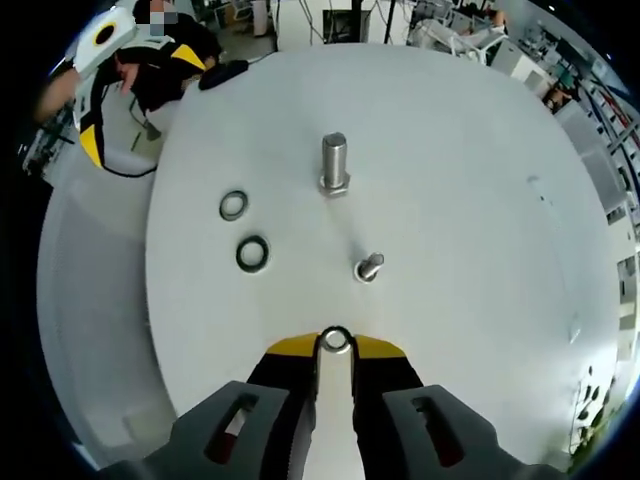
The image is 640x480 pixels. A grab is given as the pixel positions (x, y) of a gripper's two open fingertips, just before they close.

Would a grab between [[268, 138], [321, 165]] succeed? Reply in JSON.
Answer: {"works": false, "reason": "finger_hits_object"}

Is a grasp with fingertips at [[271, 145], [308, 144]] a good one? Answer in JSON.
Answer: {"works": false, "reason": "misses"}

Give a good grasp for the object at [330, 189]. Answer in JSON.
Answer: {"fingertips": [[305, 169], [360, 159]]}

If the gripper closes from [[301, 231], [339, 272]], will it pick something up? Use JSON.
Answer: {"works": false, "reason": "misses"}

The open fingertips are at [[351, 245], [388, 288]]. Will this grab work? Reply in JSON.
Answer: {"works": true}

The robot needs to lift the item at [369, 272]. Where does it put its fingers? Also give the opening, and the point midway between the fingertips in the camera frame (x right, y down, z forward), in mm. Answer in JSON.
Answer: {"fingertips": [[367, 240], [370, 295]], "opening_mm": 43, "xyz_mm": [31, 18, 157]}

